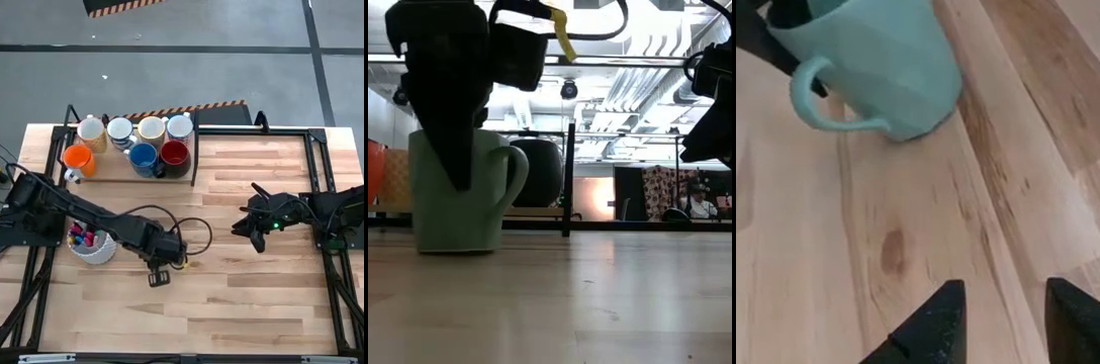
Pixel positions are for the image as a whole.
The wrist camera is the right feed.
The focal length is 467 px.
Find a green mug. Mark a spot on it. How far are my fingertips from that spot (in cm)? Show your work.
Where the fingertips would meet: pixel (1010, 300), depth ≈ 10.9 cm
Green mug: pixel (892, 53), depth ≈ 26.0 cm
Forward = object depth − fingertip depth = 26.0 − 10.9 = 15.1 cm
Right of the fingertips ≈ -5.1 cm
Down from the fingertips ≈ -11.2 cm
Distance = √(forward² + right² + down²) = √(15.1² + (-5.1)² + (-11.2)²) = 19.5 cm
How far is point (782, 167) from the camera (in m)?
0.373
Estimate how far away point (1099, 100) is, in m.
0.254
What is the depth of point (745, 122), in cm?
44.2
